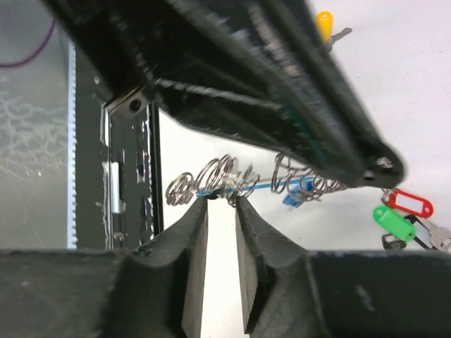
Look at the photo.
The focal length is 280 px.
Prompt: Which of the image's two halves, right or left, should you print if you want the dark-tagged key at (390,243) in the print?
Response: right

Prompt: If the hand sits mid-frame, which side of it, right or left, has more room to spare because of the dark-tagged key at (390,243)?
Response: left

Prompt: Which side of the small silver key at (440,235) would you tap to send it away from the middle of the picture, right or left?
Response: left

